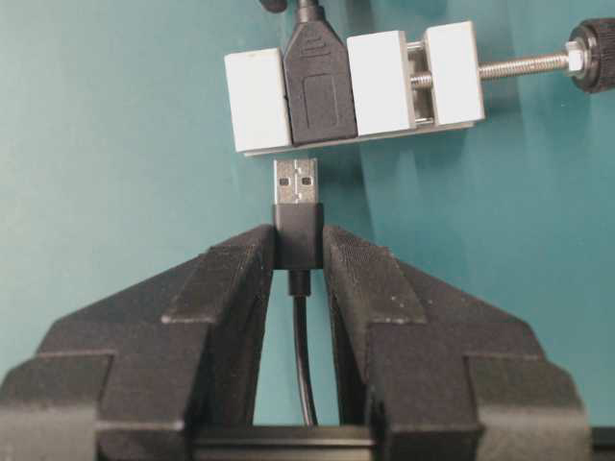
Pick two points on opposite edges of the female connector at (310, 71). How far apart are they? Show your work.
Physical size ~ 1.5 cm
Edge pixels: (285, 75), (348, 67)
Size in pixels = sqrt((348 - 285)**2 + (75 - 67)**2) = 64 px
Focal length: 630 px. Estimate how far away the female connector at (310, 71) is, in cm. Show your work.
Depth = focal length * physical size / size in pixels = 630 * 1.5 / 64 = 14.8 cm
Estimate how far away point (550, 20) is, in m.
0.16
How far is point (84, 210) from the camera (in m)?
0.18
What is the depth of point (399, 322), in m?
0.09
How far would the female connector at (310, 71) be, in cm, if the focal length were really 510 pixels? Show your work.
Depth = focal length * physical size / size in pixels = 510 * 1.5 / 64 = 12.0 cm
